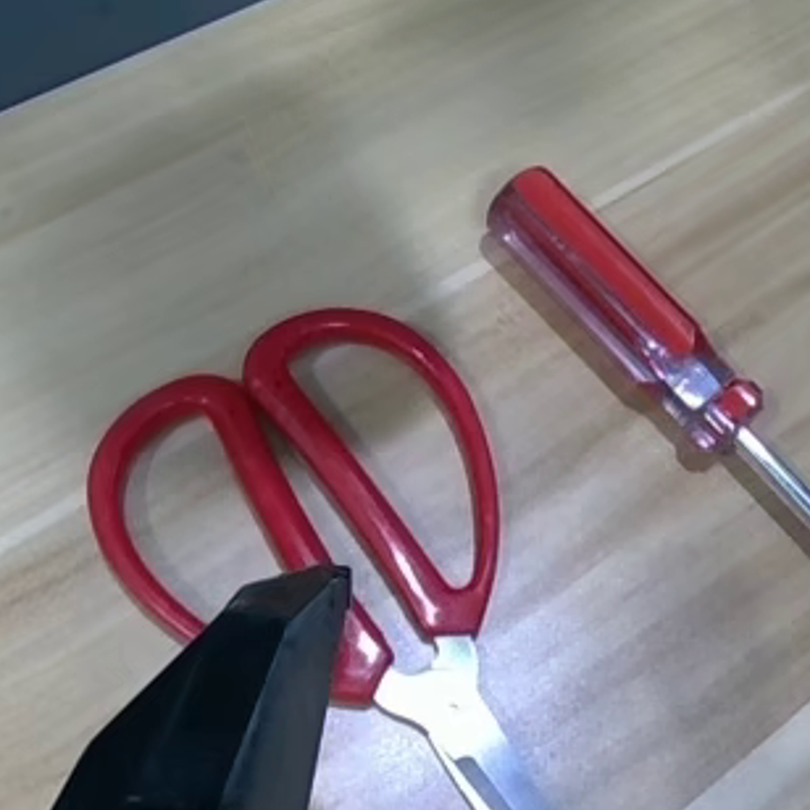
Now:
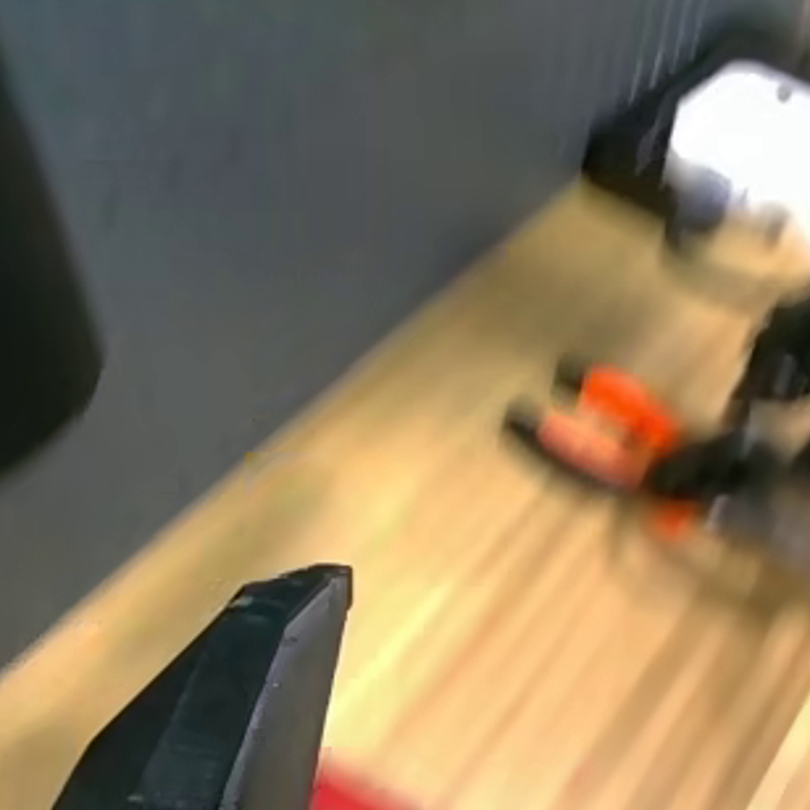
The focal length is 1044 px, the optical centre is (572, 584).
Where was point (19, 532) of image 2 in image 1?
out of view
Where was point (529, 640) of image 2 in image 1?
out of view
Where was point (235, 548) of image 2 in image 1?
out of view
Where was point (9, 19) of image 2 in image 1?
out of view
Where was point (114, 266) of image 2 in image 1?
out of view
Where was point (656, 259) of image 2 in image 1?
out of view
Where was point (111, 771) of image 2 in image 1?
on the gripper
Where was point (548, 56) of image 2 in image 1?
out of view
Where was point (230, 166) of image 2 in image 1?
out of view
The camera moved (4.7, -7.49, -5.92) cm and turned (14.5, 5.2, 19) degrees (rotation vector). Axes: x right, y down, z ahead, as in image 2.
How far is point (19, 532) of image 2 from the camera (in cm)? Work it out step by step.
In image 1: out of view, so can't triangulate
Depth by eye ≈ 32.0 cm
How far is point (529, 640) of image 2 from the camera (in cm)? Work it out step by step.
In image 1: out of view, so can't triangulate
Depth by eye ≈ 38.5 cm
